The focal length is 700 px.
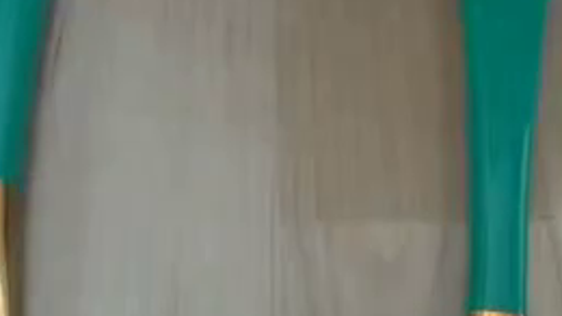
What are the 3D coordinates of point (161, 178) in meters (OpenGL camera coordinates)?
(-0.015, -0.003, -0.095)

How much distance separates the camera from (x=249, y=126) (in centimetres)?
9.9

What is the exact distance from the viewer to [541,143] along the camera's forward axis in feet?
0.33

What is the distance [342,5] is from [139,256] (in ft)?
0.15

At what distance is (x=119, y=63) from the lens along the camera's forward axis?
4.04 inches

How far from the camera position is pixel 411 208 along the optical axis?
0.308 feet

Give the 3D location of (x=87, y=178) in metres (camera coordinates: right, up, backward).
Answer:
(-0.024, -0.003, -0.095)

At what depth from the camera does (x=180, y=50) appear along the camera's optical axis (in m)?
0.10

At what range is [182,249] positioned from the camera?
0.299 feet

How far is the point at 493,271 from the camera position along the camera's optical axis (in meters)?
0.09

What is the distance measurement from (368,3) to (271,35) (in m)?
0.02

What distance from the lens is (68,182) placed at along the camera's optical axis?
95 mm

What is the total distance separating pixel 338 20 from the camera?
106 millimetres

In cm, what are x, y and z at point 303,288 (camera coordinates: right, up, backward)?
(0.3, -1.7, -8.9)

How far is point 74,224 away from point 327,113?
3.6 centimetres
